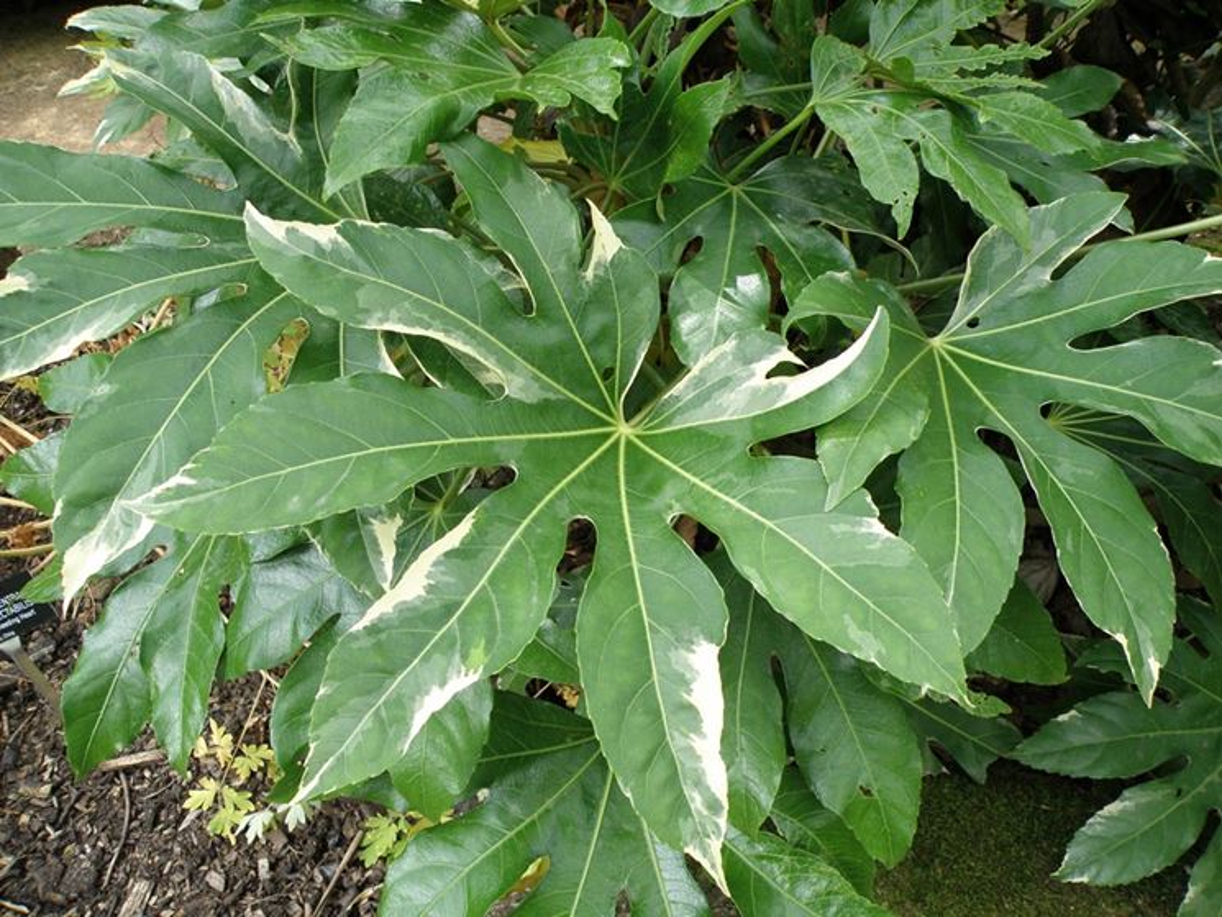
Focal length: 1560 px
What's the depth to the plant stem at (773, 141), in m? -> 0.728 metres from the camera.
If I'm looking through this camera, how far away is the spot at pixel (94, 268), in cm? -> About 68.0 centimetres.
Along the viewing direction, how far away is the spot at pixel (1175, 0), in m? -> Somewhere near 0.914 metres.
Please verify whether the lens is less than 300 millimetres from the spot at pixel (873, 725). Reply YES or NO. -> NO.
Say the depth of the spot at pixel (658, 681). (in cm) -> The camera is 61.8 centimetres from the spot at pixel (658, 681).
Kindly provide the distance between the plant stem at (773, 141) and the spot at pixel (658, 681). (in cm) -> I'd say 26.7 centimetres.
